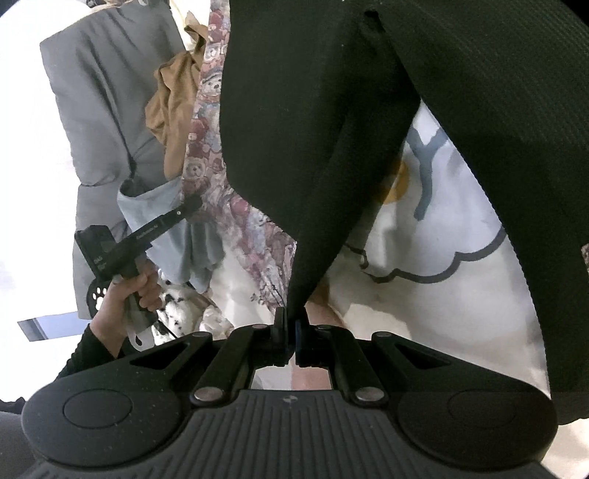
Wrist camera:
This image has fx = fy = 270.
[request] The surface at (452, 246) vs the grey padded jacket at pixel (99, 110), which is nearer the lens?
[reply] Should be the surface at (452, 246).
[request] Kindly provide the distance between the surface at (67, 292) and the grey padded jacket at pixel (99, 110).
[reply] Approximately 29.8 in.
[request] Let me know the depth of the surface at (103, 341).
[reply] I'd say 12.0 in.
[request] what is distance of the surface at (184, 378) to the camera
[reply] Roughly 2.5 in.
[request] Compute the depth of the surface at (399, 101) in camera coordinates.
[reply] About 4.3 in from the camera.
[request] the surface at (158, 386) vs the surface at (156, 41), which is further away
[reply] The surface at (156, 41) is deeper.
